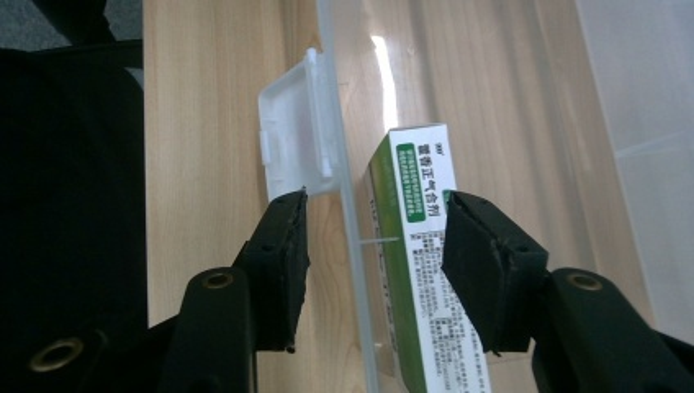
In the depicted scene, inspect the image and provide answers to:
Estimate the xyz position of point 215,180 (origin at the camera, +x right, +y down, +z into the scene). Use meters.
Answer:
(-0.092, -0.011, 0.251)

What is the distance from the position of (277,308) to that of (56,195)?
31.2 centimetres

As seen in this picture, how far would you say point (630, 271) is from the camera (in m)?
0.258

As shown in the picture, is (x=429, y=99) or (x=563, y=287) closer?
(x=563, y=287)

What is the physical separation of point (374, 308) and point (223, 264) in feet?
0.351

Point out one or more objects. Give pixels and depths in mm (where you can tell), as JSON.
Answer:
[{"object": "white-and-green cardboard carton", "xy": [416, 246], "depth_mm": 156}, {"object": "clear plastic storage box", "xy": [347, 164]}]

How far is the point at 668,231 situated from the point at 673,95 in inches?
4.32

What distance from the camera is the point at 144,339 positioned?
0.061 metres

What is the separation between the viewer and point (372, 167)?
216mm

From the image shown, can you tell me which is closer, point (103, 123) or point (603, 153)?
point (603, 153)

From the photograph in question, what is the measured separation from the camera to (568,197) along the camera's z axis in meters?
0.264

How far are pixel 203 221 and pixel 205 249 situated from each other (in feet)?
0.063

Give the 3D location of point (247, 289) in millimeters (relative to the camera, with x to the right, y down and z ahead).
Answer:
(-18, 17, 67)

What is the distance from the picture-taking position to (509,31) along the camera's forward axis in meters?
0.282

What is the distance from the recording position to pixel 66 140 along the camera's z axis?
29.9cm

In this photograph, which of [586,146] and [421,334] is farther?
[586,146]

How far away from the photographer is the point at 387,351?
23.7 centimetres

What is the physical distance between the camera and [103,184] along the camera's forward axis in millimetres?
294
